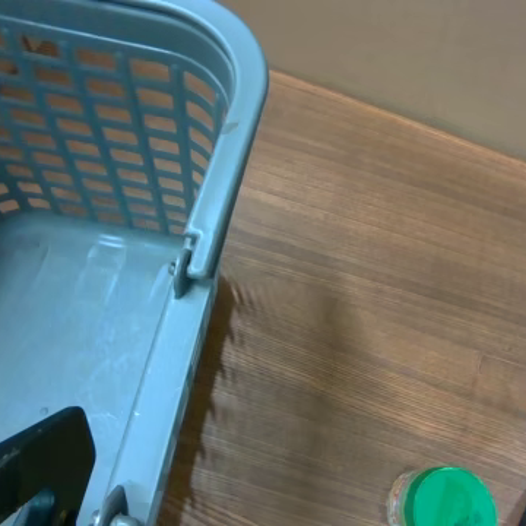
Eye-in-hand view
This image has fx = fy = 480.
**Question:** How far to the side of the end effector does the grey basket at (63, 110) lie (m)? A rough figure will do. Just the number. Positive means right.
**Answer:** -0.19

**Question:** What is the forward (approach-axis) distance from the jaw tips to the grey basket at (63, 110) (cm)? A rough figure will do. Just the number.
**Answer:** 28

